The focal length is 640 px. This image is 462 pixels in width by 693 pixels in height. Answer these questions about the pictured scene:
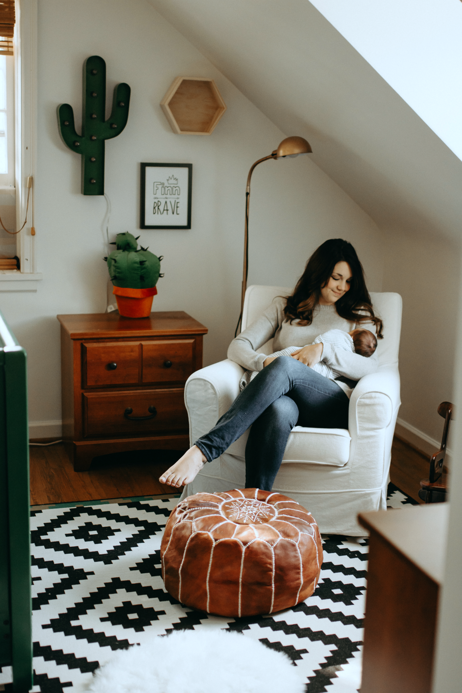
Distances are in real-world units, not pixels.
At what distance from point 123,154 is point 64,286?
69 centimetres

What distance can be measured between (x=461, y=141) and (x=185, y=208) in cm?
145

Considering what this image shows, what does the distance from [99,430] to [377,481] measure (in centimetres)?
123

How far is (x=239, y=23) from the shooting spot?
2.45 metres

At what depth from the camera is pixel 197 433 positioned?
232 cm

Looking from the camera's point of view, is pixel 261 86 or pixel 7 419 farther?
pixel 261 86

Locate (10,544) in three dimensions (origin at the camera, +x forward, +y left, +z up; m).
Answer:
(1.43, 0.49, -0.44)

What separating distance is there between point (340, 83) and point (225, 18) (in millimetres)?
561

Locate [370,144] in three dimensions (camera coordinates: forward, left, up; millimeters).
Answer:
(2619, -570, 823)

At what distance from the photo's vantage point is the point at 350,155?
9.46 feet

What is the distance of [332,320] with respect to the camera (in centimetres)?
260

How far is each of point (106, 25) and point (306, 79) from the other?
1.06 m

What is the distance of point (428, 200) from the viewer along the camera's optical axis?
2.70 m

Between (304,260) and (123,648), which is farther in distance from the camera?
(304,260)

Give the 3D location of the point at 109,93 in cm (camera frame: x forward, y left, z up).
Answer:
(300, 57, 118)

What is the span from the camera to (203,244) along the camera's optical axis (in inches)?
129

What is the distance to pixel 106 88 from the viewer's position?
2.98 m

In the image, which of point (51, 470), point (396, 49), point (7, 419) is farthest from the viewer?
point (51, 470)

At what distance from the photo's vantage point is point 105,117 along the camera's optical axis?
296 cm

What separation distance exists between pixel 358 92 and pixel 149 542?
173 cm

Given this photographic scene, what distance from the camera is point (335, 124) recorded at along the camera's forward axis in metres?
2.69

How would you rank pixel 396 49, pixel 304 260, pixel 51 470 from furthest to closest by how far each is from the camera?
pixel 304 260 → pixel 51 470 → pixel 396 49

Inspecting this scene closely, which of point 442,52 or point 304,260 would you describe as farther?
point 304,260
